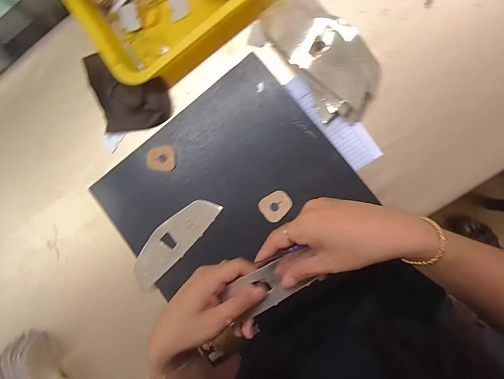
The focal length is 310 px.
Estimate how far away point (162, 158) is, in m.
0.42
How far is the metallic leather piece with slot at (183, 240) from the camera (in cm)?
43.0
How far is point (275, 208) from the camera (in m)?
0.41
